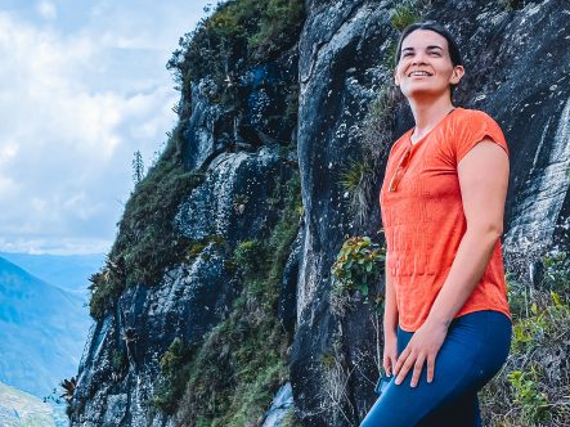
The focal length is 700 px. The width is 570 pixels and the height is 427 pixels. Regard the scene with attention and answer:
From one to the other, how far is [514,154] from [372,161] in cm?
203

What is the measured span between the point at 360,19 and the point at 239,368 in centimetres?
733

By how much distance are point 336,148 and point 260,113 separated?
8535mm

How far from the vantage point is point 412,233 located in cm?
248

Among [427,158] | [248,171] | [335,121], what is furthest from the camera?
[248,171]

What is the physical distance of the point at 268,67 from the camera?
56.4ft

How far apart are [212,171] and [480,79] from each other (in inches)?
436

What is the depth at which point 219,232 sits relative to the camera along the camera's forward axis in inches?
668

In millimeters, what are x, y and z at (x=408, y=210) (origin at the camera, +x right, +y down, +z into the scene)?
(442, -12, 2505)

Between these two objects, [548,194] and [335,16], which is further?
[335,16]

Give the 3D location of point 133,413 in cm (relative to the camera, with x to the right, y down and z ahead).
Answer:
(-378, 498, 1736)

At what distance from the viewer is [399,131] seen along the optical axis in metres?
7.89

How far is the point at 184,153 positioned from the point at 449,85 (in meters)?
17.4

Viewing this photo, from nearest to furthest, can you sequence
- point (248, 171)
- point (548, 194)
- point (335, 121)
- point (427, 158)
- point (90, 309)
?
1. point (427, 158)
2. point (548, 194)
3. point (335, 121)
4. point (248, 171)
5. point (90, 309)

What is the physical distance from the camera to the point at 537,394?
464 centimetres

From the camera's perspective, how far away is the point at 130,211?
20704mm

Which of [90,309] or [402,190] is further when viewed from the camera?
[90,309]

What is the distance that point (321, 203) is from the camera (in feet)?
29.2

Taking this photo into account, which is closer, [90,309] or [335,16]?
[335,16]

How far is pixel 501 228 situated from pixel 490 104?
16.6 feet

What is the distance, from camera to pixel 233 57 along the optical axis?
60.4ft

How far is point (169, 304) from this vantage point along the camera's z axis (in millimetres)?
17105

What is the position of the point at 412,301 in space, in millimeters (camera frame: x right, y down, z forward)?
(447, 310, 2459)
